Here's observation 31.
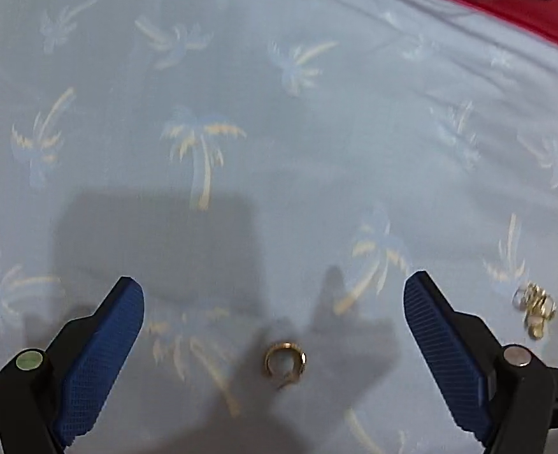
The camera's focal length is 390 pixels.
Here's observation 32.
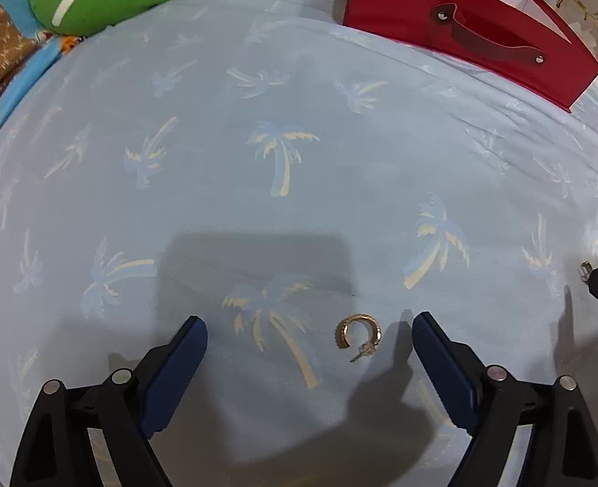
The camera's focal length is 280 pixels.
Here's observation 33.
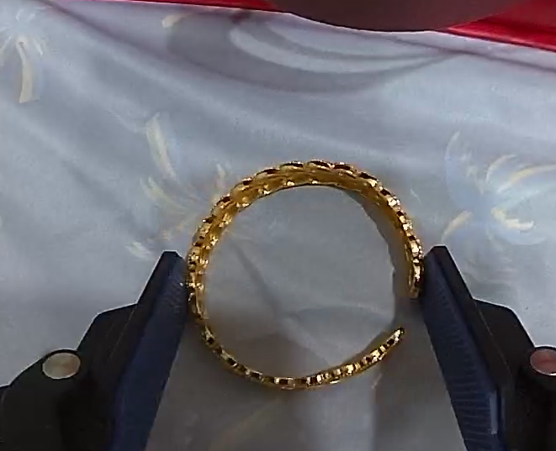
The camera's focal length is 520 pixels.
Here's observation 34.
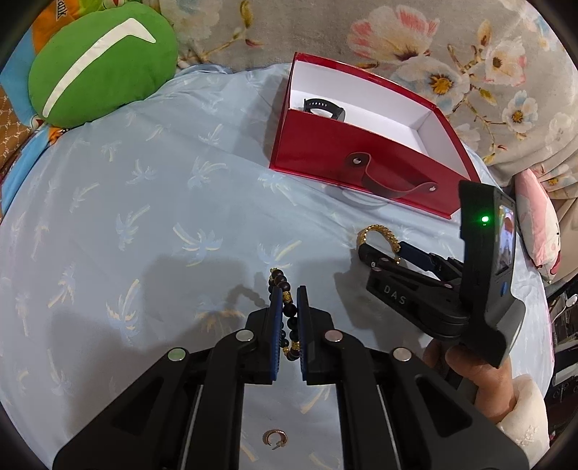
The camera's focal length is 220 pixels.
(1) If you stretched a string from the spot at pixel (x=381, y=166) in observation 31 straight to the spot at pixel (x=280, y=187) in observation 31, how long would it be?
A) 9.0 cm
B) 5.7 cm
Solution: B
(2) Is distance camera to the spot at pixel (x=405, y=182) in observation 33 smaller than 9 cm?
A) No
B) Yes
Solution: A
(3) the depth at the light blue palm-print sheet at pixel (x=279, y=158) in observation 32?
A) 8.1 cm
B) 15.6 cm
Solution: B
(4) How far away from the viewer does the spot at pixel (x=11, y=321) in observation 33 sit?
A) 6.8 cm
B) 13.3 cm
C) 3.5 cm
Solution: B
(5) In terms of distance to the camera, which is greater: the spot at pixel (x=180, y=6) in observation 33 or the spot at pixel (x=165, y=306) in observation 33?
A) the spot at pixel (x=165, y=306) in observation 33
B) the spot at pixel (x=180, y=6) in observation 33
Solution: B
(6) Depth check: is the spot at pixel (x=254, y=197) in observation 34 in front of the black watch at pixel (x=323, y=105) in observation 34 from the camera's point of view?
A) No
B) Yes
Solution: B
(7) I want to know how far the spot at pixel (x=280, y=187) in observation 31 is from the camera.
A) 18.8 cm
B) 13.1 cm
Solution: A
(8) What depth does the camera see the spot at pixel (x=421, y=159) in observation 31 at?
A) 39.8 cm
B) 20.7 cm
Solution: B
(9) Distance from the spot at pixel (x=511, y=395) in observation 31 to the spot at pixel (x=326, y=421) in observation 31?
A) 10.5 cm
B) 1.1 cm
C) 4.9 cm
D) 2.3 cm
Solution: A
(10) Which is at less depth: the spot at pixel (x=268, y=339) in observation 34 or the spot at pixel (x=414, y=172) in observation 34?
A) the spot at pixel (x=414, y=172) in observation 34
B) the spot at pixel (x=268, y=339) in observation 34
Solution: B
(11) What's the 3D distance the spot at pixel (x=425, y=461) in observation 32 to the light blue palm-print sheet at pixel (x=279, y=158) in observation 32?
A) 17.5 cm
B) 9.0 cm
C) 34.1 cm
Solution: A
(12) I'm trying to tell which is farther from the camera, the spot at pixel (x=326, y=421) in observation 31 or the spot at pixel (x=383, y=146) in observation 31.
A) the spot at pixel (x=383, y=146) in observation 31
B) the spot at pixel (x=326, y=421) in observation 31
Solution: A
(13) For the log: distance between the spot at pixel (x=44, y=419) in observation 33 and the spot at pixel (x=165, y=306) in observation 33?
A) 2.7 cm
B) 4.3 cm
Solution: B
